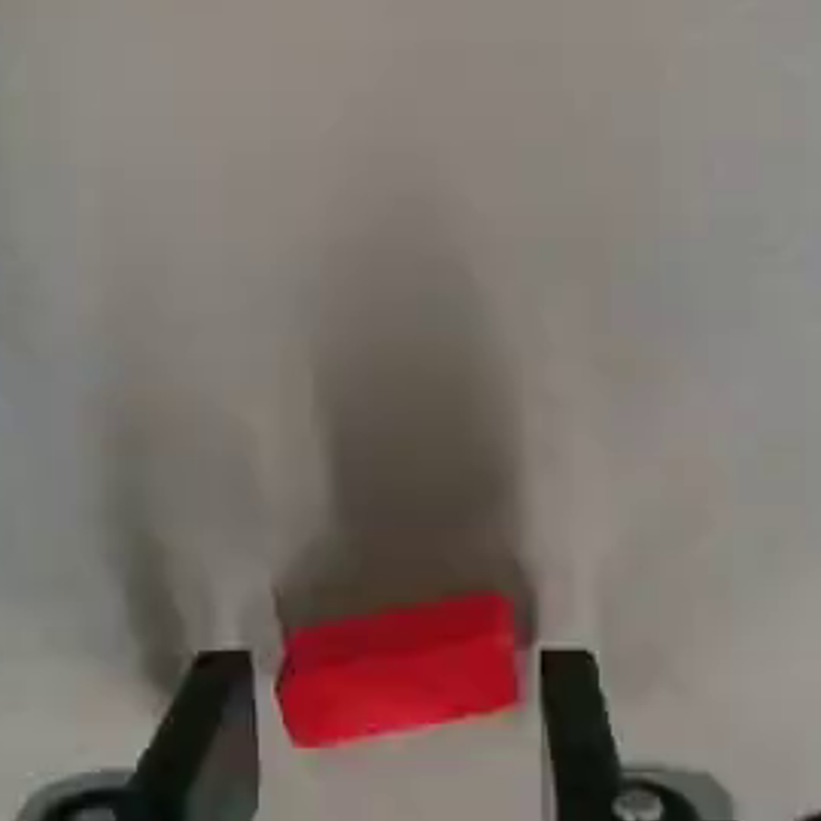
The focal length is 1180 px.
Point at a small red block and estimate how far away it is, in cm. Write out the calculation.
Pixel: (436, 664)
Endpoints: (276, 694), (515, 647)
Span in the image = sqrt((515 - 276)^2 + (694 - 647)^2) = 244 px
True span ≈ 3.2 cm
Depth = focal length * true span / span in the image = 1180 * 3.2 / 244 = 15.5 cm
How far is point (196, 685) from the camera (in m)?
0.14
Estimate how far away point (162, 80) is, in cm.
14.9
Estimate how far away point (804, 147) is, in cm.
15.1
